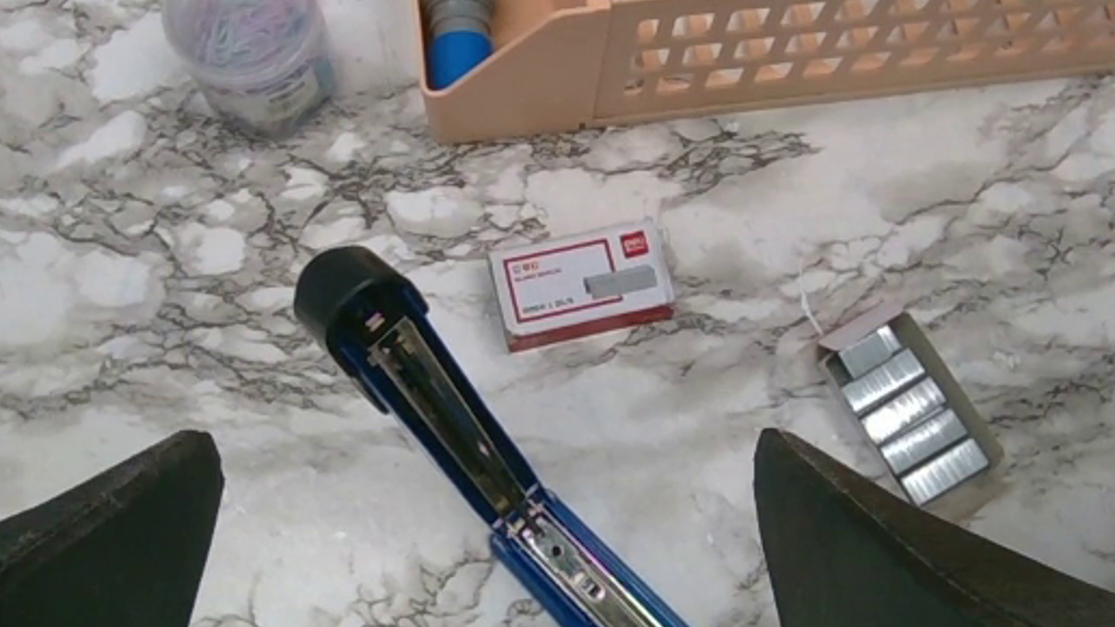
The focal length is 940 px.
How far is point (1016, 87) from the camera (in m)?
0.411
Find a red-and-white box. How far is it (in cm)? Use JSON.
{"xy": [580, 284], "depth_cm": 36.9}
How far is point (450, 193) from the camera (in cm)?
39.5
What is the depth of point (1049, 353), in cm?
38.0
